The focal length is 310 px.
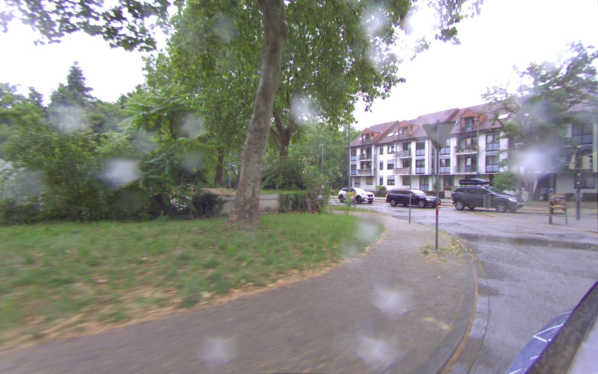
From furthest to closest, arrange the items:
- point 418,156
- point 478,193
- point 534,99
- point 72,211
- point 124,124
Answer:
point 418,156 → point 534,99 → point 478,193 → point 124,124 → point 72,211

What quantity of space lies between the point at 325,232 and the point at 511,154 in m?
39.7

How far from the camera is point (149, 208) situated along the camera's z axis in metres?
11.3

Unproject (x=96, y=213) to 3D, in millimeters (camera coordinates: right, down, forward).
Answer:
(-6943, 1014, 10802)

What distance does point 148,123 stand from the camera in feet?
39.3

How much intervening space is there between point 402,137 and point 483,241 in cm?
4357

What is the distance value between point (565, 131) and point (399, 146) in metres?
26.1

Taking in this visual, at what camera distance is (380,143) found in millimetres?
56046

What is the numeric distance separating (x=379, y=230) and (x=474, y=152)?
39.1 m

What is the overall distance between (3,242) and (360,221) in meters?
10.3

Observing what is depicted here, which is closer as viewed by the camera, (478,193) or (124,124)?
(124,124)

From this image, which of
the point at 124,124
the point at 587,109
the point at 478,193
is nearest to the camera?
the point at 124,124

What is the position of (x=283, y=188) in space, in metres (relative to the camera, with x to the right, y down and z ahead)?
(-0.65, 0.28, 17.22)

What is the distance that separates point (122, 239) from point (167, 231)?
1073mm

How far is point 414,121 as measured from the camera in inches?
2019

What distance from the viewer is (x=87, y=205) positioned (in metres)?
10.8

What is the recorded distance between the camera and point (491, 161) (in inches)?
1594

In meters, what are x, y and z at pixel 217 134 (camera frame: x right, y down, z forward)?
(-6.04, -3.66, 24.10)

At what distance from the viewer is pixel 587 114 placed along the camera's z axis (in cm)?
2818

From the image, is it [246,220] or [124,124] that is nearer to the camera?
[246,220]

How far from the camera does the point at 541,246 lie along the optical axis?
27.3 ft

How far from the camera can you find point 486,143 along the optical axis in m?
40.6

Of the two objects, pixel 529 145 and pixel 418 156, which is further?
pixel 418 156
